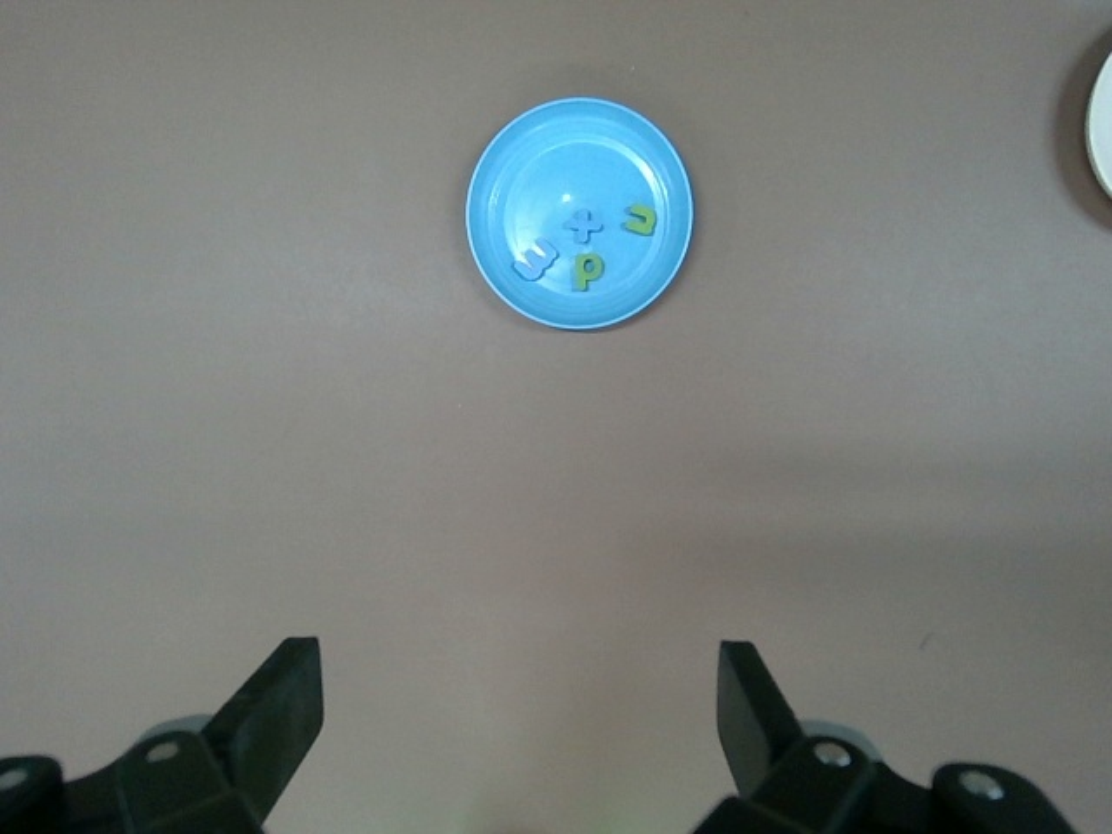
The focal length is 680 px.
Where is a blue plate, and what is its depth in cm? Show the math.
Location: (581, 212)
Edge pixels: (543, 323), (616, 105)
Span in the image = √((616 - 543)² + (323 - 105)²) = 230 px
Actual span ≈ 19.8 cm
Depth = focal length × actual span / span in the image = 680 × 19.8 / 230 = 58.5 cm
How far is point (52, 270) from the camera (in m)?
0.639
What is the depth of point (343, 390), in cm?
64.0
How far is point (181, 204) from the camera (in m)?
0.628
